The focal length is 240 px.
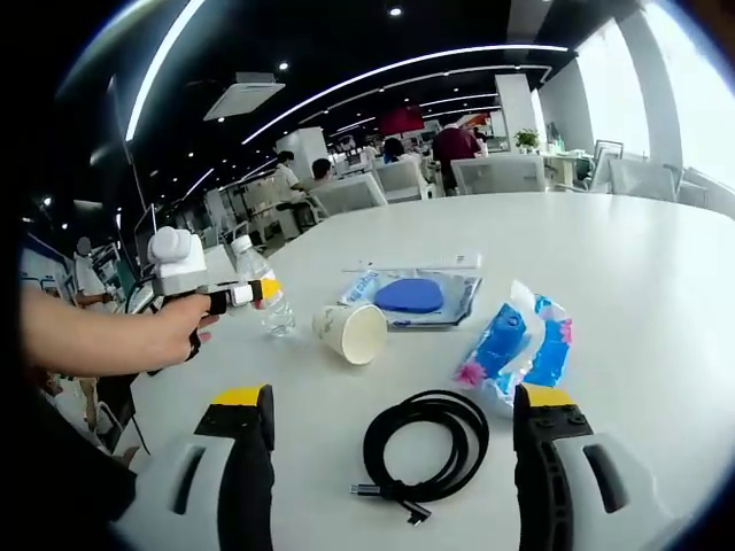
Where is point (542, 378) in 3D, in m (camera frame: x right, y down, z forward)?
(0.146, 0.094, 0.186)

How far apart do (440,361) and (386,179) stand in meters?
2.709

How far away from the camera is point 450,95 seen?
4471 mm

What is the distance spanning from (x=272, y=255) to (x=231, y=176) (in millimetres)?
5861

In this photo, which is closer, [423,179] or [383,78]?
[423,179]

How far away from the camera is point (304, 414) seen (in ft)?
0.796

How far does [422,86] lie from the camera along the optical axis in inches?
166.00

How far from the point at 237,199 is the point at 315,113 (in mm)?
2726

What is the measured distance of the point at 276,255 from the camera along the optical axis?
85.5cm

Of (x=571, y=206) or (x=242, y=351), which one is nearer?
(x=242, y=351)

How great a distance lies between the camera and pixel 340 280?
524 mm

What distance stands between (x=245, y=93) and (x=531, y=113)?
204.16 inches

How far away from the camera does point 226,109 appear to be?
2.276 m

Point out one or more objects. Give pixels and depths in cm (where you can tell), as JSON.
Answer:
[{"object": "paper cup", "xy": [351, 333], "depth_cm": 27.6}, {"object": "coiled black cable", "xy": [425, 454]}, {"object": "blue-and-white packet", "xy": [517, 339]}, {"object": "blue disc", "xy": [411, 296], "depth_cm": 37.1}]

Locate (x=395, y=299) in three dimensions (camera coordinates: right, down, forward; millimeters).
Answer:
(10, 29, 376)

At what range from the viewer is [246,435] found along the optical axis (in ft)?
0.201

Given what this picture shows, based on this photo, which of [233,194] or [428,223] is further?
[233,194]

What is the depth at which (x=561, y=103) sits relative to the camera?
9.150 ft
